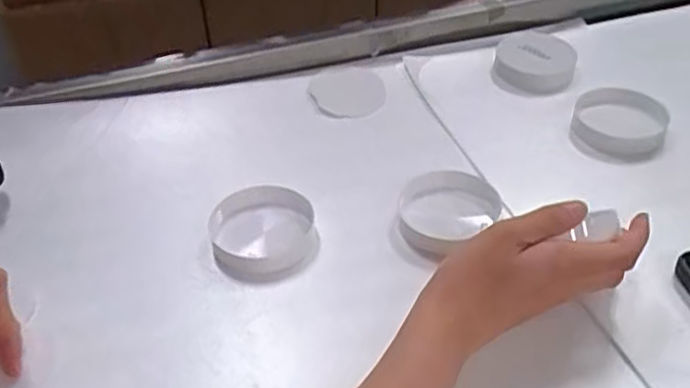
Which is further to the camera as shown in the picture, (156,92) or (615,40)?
(615,40)

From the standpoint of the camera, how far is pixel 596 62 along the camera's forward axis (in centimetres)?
68.0

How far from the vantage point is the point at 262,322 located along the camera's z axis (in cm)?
44.8

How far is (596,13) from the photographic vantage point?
0.711m

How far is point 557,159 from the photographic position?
58.2 centimetres

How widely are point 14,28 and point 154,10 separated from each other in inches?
12.56

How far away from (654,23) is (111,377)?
62.1 centimetres

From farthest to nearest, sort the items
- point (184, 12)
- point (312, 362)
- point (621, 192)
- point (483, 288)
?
1. point (184, 12)
2. point (621, 192)
3. point (312, 362)
4. point (483, 288)

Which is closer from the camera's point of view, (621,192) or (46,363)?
(46,363)

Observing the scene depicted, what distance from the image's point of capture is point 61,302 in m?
0.465

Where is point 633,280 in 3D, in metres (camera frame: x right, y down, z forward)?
(0.200, 0.060, 0.465)

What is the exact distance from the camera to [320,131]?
0.620 metres

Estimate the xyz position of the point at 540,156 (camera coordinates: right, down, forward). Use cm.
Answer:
(17.6, -3.3, 60.3)

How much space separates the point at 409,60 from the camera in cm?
65.5

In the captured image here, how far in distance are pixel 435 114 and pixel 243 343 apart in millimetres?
292

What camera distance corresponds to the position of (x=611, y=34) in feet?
2.288

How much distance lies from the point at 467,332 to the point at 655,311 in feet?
0.518

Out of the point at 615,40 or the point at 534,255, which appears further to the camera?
the point at 615,40

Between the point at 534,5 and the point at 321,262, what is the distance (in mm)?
378

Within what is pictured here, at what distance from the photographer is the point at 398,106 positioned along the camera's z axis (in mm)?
630

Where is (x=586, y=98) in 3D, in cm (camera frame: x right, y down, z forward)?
(21.9, -8.6, 60.8)

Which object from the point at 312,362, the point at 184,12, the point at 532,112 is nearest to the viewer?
the point at 312,362

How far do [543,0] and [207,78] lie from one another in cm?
35.0
